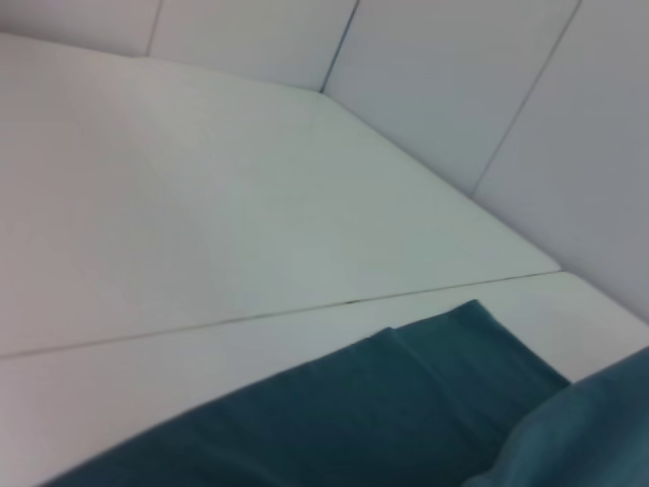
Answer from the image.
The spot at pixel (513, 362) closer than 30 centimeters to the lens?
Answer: Nope
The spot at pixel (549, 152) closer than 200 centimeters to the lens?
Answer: Yep
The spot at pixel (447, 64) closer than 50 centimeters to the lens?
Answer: Nope
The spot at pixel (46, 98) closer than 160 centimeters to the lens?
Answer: Yep
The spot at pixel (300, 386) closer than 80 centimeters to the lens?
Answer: Yep
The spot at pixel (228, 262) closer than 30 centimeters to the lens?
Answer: Nope
